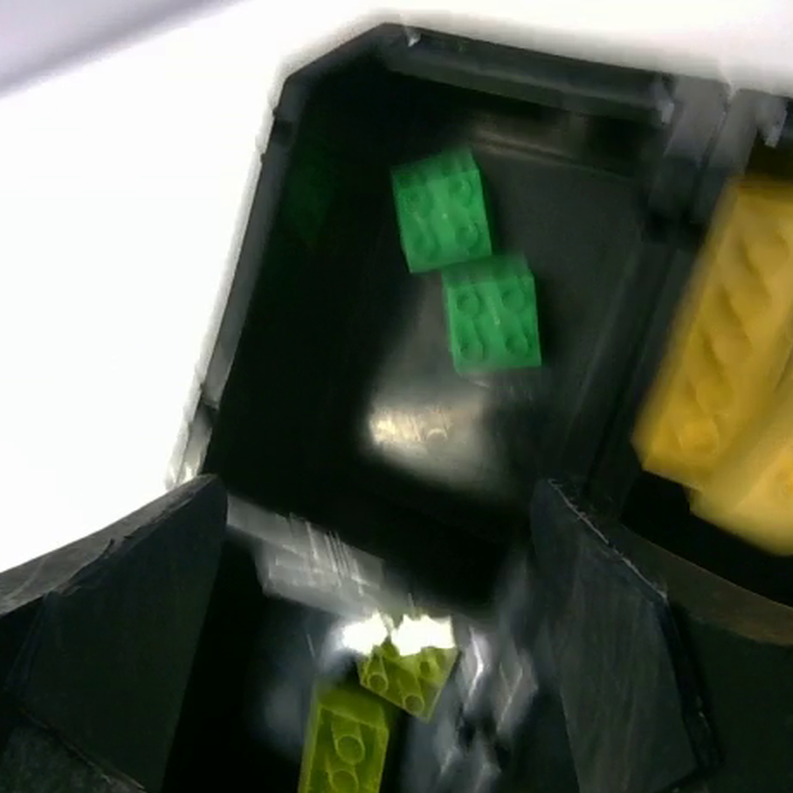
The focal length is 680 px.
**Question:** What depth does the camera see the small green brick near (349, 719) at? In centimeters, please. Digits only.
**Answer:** 27.2

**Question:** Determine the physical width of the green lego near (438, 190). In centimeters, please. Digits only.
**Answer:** 3.1

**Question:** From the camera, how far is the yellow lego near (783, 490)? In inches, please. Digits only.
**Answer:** 8.0

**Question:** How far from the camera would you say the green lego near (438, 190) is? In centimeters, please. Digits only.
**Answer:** 24.3

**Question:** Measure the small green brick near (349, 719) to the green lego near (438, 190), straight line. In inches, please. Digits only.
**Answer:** 8.2

